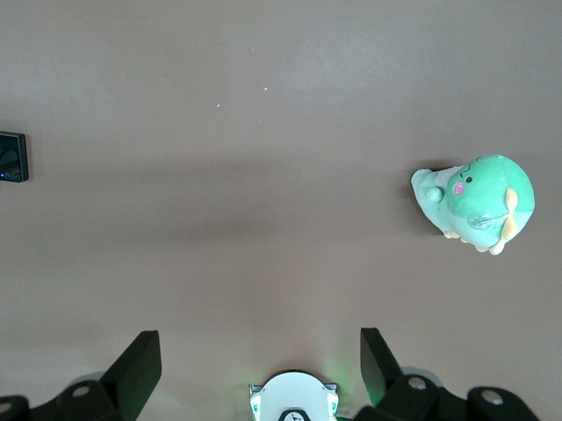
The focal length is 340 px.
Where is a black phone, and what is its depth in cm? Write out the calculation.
Pixel: (14, 171)
Opposite edges: (14, 133), (14, 181)
Size in pixels = 181 − 133 = 48 px
Actual size ≈ 8.3 cm
Distance = focal length × actual size / size in pixels = 340 × 8.3 / 48 = 58.8 cm
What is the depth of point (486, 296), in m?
0.651
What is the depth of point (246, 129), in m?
0.567
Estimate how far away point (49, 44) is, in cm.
53.1
